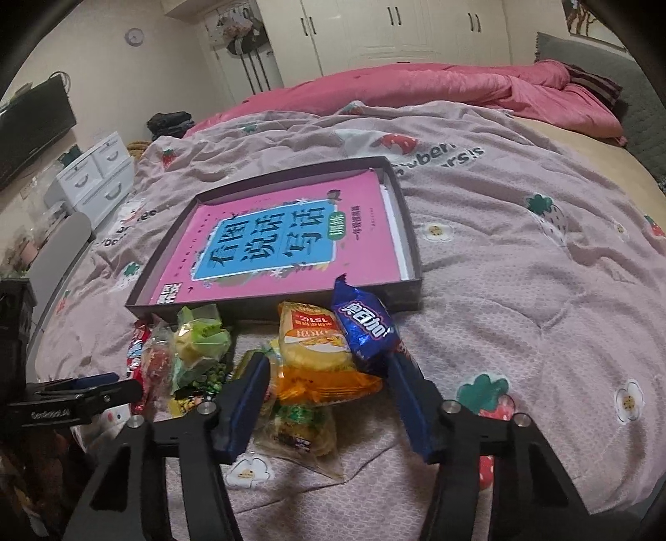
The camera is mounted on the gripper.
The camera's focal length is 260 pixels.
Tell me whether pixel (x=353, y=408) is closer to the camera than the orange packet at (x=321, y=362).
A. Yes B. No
B.
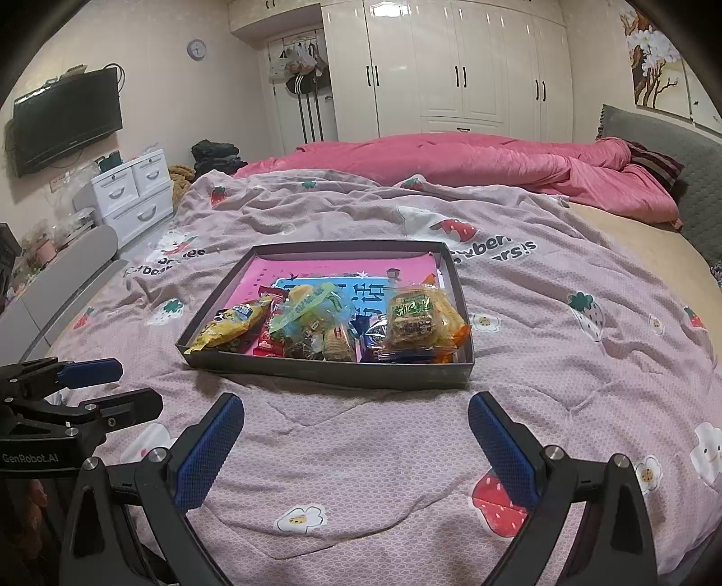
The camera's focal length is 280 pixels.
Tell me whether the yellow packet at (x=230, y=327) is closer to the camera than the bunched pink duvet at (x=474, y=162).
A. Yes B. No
A.
